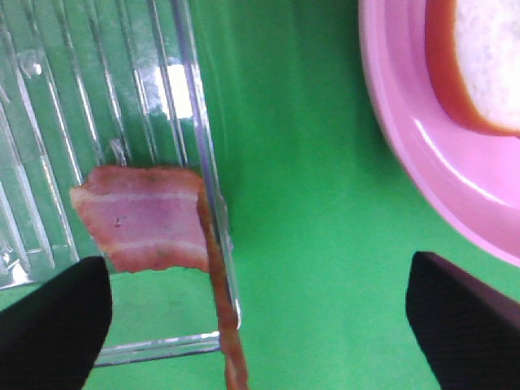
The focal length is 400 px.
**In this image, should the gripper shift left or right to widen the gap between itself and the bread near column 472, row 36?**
Left.

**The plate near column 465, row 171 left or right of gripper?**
Right.

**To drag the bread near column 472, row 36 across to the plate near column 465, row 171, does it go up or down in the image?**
Down.

